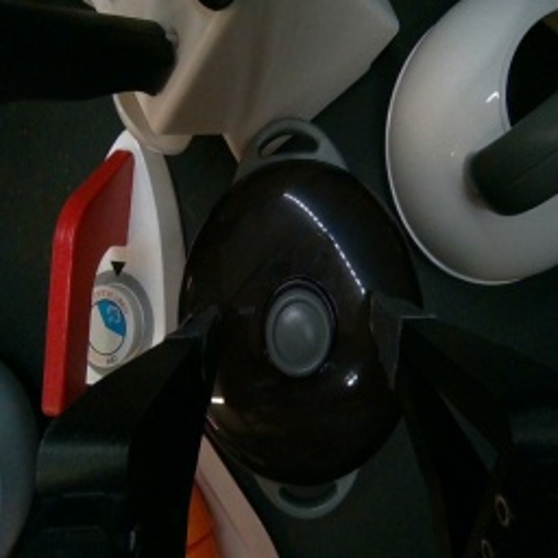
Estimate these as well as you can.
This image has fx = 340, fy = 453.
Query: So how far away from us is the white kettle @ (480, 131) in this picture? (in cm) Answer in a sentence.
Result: The camera's distance to the white kettle @ (480, 131) comes out to 14.9 cm.
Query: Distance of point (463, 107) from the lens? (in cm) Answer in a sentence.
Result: The camera depth at point (463, 107) is 15.4 cm.
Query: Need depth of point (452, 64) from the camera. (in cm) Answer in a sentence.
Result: The range from the camera to point (452, 64) is 15.8 cm.
